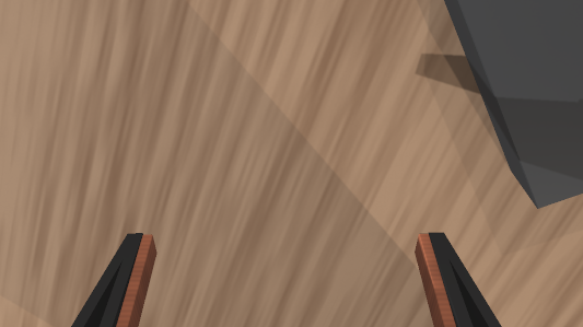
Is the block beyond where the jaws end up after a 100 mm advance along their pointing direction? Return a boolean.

false

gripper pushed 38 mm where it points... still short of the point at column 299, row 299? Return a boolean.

true

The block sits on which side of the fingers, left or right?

right

